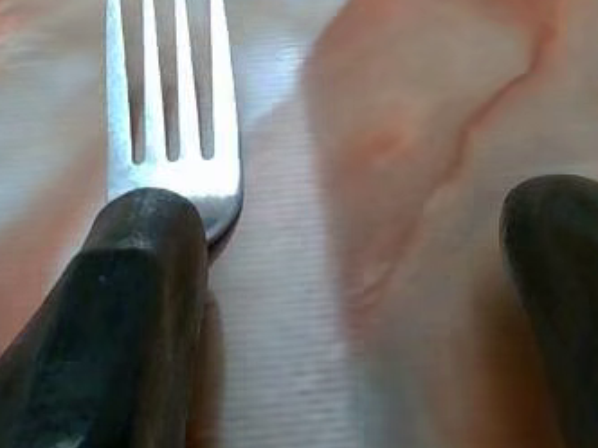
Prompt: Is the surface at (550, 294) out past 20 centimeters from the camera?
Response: No.

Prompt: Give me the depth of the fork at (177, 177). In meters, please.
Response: Somewhere near 0.122 meters.

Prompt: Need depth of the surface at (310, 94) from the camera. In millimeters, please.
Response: Roughly 134 millimeters.

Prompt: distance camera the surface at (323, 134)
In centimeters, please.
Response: The camera is 13.0 centimeters from the surface at (323, 134).

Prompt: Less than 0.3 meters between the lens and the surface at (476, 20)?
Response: Yes.

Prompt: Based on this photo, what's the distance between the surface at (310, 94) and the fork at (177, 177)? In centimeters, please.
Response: 3.1 centimeters or so.

